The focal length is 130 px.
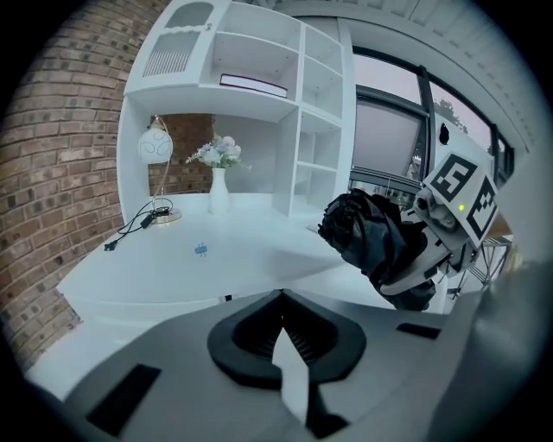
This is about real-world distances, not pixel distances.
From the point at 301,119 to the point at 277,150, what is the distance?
20.3cm

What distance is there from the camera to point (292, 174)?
54.3 cm

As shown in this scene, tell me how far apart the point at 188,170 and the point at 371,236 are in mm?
1092

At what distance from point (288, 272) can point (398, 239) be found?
192 mm

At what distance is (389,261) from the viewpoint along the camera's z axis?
10.9 centimetres

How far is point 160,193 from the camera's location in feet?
2.096

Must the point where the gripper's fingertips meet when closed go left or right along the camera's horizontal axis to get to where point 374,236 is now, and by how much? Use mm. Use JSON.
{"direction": "right", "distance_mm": 84}

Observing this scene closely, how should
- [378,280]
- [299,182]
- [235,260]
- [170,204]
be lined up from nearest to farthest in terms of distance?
[378,280] < [235,260] < [170,204] < [299,182]

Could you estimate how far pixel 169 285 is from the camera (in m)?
0.169

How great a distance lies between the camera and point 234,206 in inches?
27.29

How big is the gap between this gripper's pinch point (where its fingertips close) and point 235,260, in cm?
18.4

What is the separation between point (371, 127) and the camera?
0.910 m

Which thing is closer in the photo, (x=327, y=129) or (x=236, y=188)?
(x=327, y=129)

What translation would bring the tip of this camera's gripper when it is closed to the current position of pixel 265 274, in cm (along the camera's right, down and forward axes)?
(-3.3, 4.3, 12.6)

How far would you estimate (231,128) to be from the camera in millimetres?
895

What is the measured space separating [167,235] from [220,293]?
291 mm

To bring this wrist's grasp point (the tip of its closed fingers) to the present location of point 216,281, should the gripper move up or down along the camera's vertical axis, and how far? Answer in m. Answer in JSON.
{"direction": "down", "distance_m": 0.047}

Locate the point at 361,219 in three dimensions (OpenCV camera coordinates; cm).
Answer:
(7.8, -0.3, 11.1)

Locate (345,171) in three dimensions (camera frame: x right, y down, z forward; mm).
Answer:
(440, -345, 781)

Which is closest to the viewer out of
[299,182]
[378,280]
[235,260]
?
[378,280]

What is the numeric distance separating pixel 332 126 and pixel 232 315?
2.599 feet

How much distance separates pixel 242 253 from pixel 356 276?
291mm

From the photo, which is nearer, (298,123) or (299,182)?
(298,123)

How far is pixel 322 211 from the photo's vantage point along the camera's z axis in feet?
2.396

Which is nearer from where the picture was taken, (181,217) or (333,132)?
(181,217)

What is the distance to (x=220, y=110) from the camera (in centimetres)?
48.1

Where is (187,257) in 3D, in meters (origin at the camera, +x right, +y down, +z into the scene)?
(-0.198, 0.075, 0.246)
